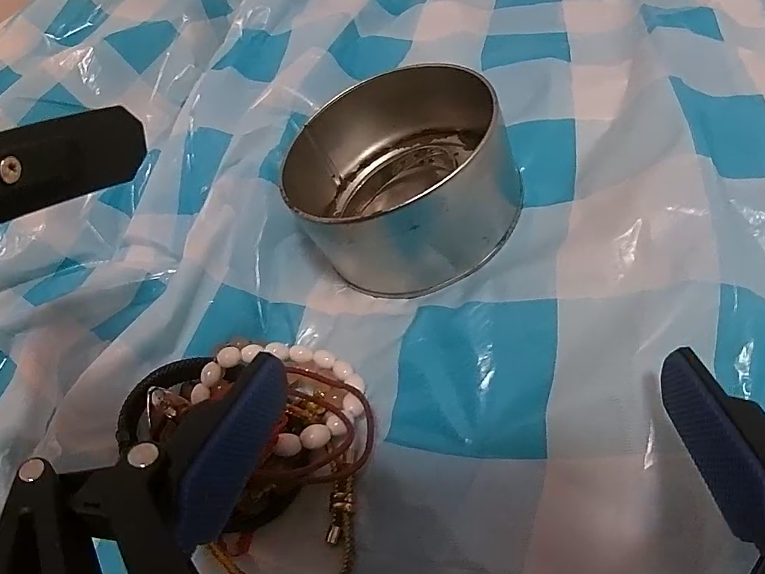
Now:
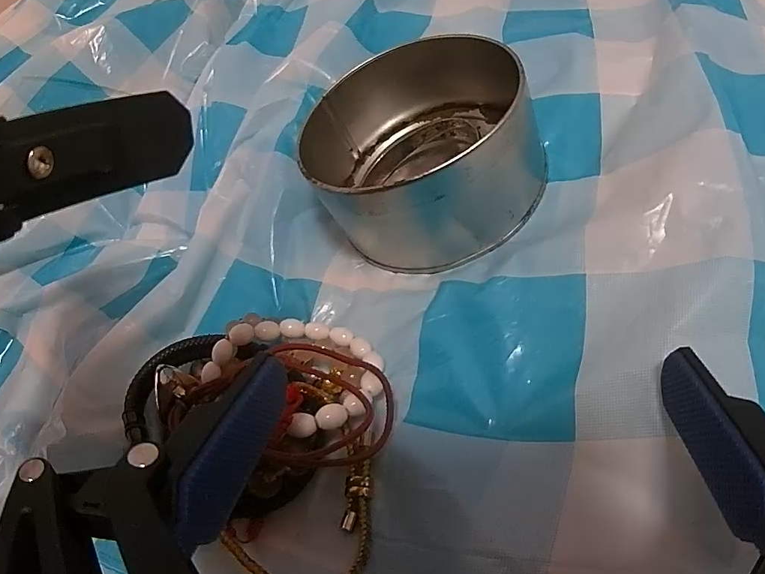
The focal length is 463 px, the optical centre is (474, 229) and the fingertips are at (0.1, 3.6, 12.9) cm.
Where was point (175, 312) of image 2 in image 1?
[165, 334]
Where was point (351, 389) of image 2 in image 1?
[333, 410]
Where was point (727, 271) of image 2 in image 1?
[694, 294]
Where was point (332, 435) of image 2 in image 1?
[316, 454]
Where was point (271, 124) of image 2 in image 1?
[255, 151]
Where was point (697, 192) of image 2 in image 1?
[666, 217]
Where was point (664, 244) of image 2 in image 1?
[633, 268]
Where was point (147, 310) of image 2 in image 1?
[138, 332]
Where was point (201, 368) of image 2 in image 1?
[191, 390]
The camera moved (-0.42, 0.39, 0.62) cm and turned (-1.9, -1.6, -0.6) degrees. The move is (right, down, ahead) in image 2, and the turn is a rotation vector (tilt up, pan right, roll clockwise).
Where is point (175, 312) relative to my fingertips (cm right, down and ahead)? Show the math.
Same point in image 1: (165, 334)
Lens distortion: too large to triangulate
Depth ≈ 16.2 cm
Right of the camera ≈ -12.5 cm
Down from the camera ≈ 3.5 cm
From the fingertips = (right, down, depth) - fingertips = (-12.5, 3.5, 16.2) - (0.1, 3.6, 12.9) = (-12.6, -0.1, 3.3) cm
Between the fingers? no
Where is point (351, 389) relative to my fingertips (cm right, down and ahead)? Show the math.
Same point in image 1: (333, 410)
Lens distortion: too large to triangulate
Depth ≈ 12.9 cm
Right of the camera ≈ -3.7 cm
Down from the camera ≈ 4.8 cm
From the fingertips = (right, down, depth) - fingertips = (-3.7, 4.8, 12.9) - (0.1, 3.6, 12.9) = (-3.8, 1.2, 0.0) cm
Between the fingers? maybe
